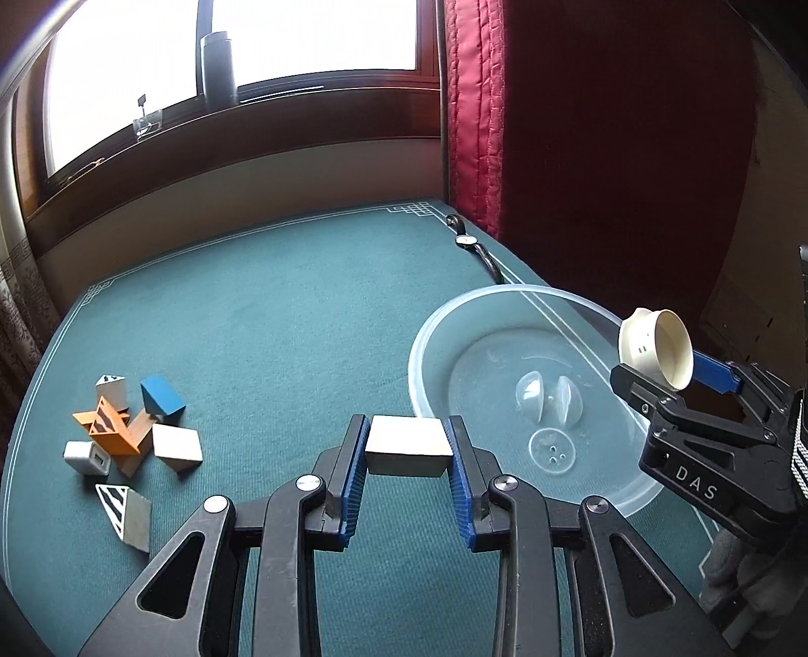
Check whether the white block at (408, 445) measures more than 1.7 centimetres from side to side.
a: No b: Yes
b

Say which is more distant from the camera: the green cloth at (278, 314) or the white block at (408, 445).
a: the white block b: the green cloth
b

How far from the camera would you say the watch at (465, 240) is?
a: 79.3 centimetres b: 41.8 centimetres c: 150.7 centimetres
b

